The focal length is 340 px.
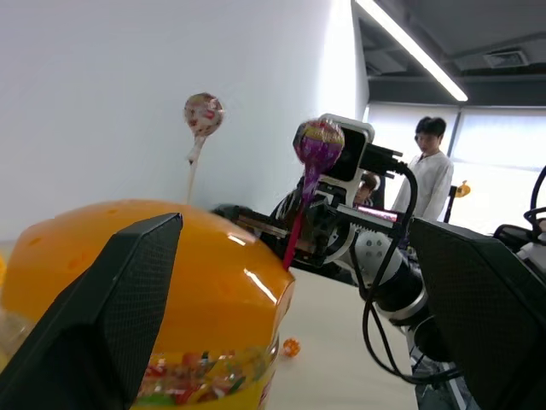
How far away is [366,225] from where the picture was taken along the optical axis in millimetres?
236

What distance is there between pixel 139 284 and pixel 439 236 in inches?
2.89

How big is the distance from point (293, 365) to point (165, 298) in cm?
45.2

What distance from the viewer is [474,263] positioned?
2.85 inches

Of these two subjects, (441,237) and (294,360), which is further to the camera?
(294,360)

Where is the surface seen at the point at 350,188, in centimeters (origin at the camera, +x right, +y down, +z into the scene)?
(5.4, -1.5, 24.0)

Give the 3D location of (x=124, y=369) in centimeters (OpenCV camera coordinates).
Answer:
(-2.9, 3.1, 6.5)

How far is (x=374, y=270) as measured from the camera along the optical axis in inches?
13.19

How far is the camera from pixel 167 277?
93 millimetres

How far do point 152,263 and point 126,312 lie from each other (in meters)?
0.015

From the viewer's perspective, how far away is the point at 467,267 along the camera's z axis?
0.244ft

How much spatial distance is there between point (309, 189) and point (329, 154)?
0.025 meters

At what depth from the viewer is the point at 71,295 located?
6.0 centimetres

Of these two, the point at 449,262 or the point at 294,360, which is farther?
the point at 294,360

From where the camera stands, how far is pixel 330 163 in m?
0.196

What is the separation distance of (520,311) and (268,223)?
174mm

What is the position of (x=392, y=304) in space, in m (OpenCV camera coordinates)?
(0.121, 0.099, 0.349)

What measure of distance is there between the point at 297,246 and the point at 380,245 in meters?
0.143

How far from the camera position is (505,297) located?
64 millimetres

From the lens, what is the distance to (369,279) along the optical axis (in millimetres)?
340
